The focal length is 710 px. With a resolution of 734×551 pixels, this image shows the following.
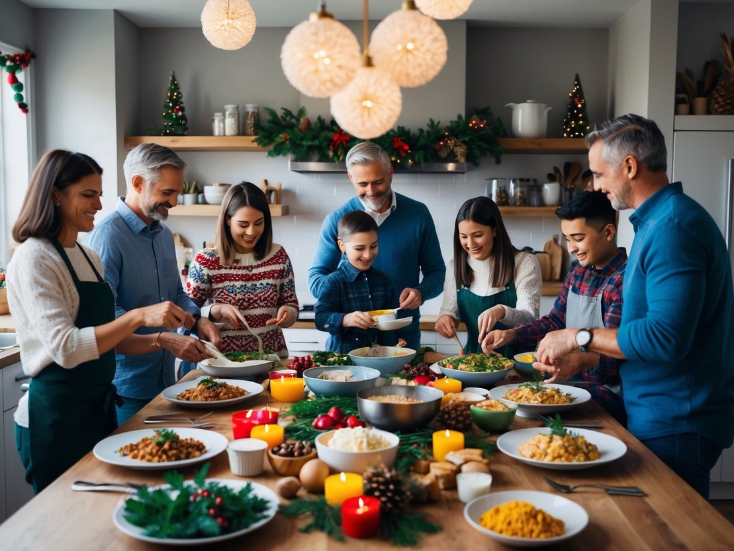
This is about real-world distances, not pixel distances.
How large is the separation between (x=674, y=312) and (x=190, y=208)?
3.82m

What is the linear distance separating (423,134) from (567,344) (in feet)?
10.0

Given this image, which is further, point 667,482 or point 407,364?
point 407,364

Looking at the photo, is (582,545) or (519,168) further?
(519,168)

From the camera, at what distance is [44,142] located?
4.88 m

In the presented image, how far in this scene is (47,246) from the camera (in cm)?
202

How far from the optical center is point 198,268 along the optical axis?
299cm

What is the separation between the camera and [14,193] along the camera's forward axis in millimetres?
4720

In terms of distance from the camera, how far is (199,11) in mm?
4808

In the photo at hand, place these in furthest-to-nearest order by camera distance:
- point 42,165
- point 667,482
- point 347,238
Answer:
point 347,238 > point 42,165 > point 667,482

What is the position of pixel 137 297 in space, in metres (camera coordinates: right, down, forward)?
(-0.88, 0.09, 2.73)

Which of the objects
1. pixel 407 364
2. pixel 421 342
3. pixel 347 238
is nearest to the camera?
pixel 407 364

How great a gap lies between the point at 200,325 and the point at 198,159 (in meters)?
2.99

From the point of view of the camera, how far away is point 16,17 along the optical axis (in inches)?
179

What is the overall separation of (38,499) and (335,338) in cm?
166

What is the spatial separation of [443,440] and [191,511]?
63 centimetres

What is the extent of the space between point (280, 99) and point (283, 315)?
2.82 m

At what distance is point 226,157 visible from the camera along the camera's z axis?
540 cm

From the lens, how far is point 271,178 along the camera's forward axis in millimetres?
5413

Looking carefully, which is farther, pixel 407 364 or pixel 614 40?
pixel 614 40

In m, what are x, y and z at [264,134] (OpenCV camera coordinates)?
(-0.71, -0.97, 4.91)

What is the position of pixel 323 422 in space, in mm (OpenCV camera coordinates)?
(-113, 379, 1841)

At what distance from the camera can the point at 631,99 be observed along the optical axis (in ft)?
15.6
